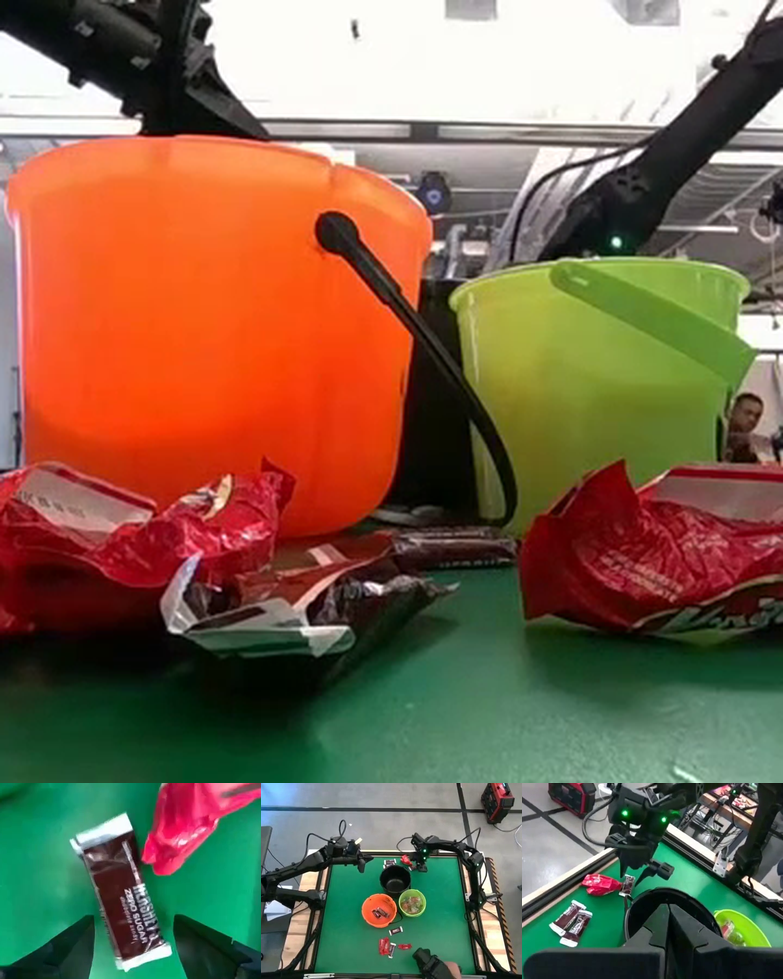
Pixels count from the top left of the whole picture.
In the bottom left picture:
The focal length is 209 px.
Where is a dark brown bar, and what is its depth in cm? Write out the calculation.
Pixel: (124, 910)
Opposite edges: (98, 826), (148, 961)
Size in pixels = √((148 − 98)² + (961 − 826)²) = 144 px
Physical size ≈ 7.4 cm
Distance = focal length × physical size ÷ size in pixels = 209 × 7.4 ÷ 144 = 10.7 cm
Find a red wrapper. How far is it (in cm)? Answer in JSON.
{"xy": [201, 817], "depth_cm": 8.2}
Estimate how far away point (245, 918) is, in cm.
11.8
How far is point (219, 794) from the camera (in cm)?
7.9
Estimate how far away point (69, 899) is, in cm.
11.9
